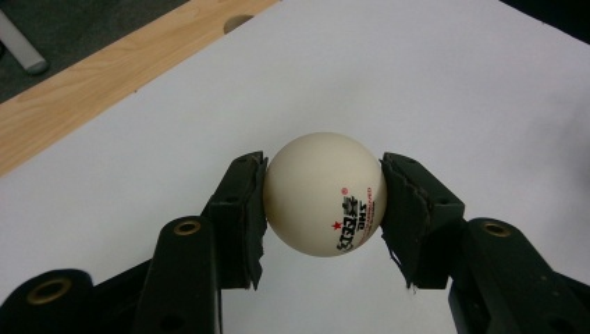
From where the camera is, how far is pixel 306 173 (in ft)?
0.253

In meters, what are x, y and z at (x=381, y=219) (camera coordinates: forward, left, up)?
(0.084, -0.024, -0.014)

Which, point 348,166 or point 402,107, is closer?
point 348,166

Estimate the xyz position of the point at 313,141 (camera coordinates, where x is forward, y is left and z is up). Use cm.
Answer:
(8.5, -0.5, 0.7)

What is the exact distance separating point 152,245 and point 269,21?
10.39 inches

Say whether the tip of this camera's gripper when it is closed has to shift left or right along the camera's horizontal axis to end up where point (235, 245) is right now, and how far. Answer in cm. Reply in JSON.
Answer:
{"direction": "left", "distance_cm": 2.4}

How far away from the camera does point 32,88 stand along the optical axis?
0.307 meters

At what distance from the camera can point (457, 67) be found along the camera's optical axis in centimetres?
32.5

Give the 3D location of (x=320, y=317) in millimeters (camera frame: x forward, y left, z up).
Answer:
(207, -18, -103)

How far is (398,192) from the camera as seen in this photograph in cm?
7.7

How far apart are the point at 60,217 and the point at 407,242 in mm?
259

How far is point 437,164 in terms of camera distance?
268 mm

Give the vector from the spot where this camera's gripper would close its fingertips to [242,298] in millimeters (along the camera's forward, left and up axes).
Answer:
(96, 46, -84)

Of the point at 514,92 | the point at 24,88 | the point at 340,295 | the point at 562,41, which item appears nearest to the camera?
the point at 340,295

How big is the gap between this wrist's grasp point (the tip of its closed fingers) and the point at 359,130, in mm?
179

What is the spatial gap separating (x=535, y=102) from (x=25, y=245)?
0.468 m

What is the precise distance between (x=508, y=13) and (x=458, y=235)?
1.428 ft

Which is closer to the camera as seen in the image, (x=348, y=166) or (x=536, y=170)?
(x=348, y=166)

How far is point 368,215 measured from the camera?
0.077 m

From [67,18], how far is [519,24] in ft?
5.047

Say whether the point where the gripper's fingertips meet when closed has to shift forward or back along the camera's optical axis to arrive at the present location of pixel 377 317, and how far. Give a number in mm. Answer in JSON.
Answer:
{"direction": "forward", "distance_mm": 95}

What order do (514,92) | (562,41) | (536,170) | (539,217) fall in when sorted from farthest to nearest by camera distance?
(562,41) > (514,92) > (536,170) > (539,217)

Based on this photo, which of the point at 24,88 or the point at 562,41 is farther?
the point at 24,88

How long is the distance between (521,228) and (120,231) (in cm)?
31.7

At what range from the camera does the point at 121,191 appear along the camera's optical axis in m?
0.240

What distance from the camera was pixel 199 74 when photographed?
30.0cm

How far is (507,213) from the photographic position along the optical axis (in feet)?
0.822
